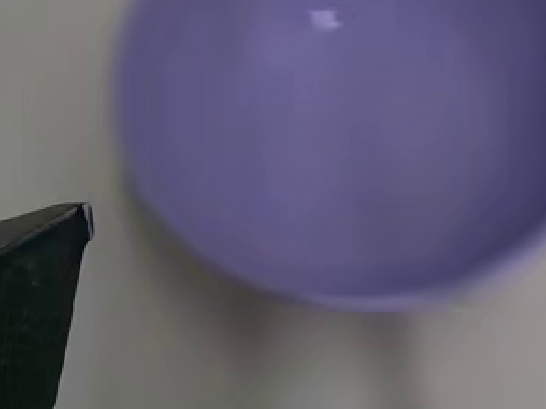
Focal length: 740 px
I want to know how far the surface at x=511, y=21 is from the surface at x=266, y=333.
11.8 cm
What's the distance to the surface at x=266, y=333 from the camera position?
21.8 cm
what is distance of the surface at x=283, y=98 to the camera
23.7 cm
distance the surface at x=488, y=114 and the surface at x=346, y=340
8.0 cm
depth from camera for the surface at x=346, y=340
21.4 cm
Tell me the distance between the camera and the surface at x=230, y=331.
21.9 cm
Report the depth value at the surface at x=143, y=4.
20.1 cm
